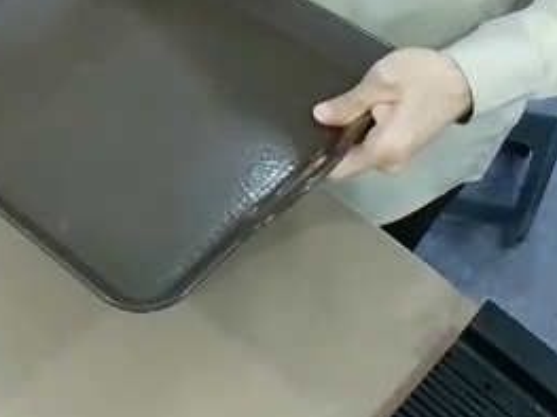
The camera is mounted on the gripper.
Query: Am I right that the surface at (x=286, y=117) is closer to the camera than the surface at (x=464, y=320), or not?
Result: Yes
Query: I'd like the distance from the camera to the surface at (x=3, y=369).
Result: Roughly 59.2 centimetres
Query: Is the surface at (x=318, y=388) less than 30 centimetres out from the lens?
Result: No
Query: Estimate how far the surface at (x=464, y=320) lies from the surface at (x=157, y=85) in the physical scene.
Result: Roughly 32.2 centimetres
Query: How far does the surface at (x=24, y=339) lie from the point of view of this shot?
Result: Roughly 60.9 centimetres
